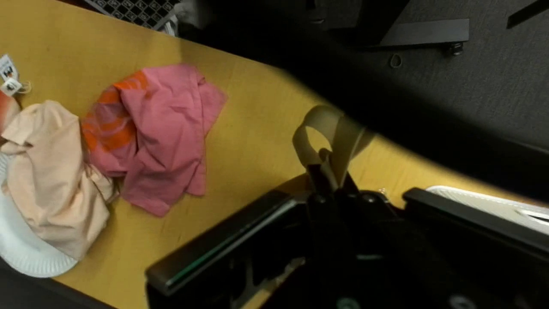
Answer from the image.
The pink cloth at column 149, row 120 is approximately 19.3 centimetres in width.
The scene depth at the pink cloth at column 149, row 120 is 41.9 centimetres.
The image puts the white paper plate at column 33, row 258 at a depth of 54.8 centimetres.
